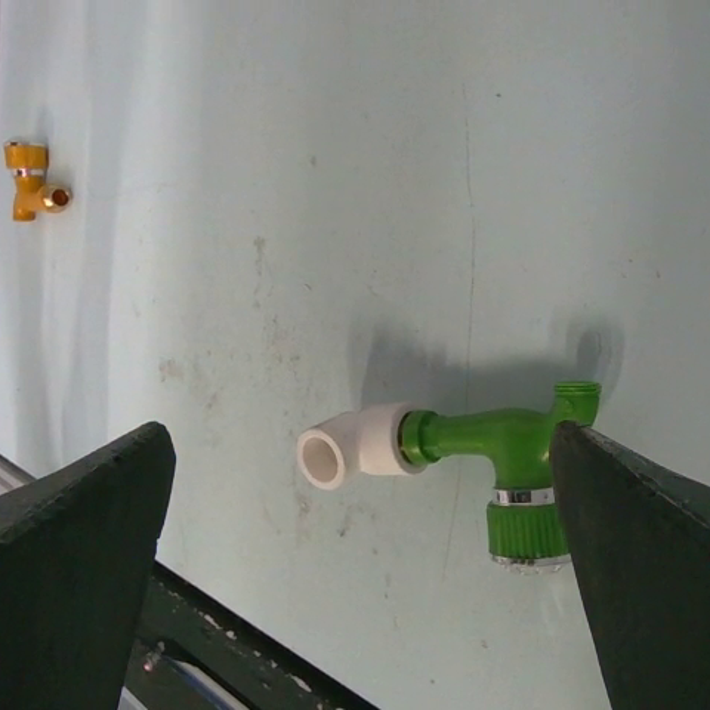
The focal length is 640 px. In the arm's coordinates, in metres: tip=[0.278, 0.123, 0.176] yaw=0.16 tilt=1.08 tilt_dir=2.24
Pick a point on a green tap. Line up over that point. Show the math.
Green tap: at (506, 435)
Spot straight below the gripper: (627, 393)
Error right in the picture ≈ -0.043 m
Error up in the picture ≈ -0.018 m
Picture right, in the arm's axes = (cos(yaw), sin(yaw)) = (cos(0.16), sin(0.16)) = (0.987, 0.159)
Picture up, in the arm's axes = (-sin(yaw), cos(yaw)) = (-0.159, 0.987)
Move = error right × picture right + error up × picture up = -0.043 × (0.987, 0.159) + (-0.018) × (-0.159, 0.987) = (-0.040, -0.025) m
Goal = tip + move = (0.278, 0.123) + (-0.040, -0.025) = (0.238, 0.098) m
Distance to move = √((-0.040)² + (-0.025)²) = 0.047 m
Already lined up (within 0.02 m)? 0.047 ≥ 0.02, so no
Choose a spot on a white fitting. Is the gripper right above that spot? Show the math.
White fitting: at (349, 444)
Spot straight below the gripper: (627, 393)
Error right in the picture ≈ -0.123 m
Error up in the picture ≈ -0.028 m
Picture right, in the arm's axes = (cos(yaw), sin(yaw)) = (cos(0.16), sin(0.16)) = (0.987, 0.159)
Picture up, in the arm's axes = (-sin(yaw), cos(yaw)) = (-0.159, 0.987)
Move = error right × picture right + error up × picture up = -0.123 × (0.987, 0.159) + (-0.028) × (-0.159, 0.987) = (-0.117, -0.047) m
Goal = tip + move = (0.278, 0.123) + (-0.117, -0.047) = (0.161, 0.076) m
Distance to move = √((-0.117)² + (-0.047)²) = 0.126 m
Lined up (within 0.02 m)? 0.126 ≥ 0.02, so no
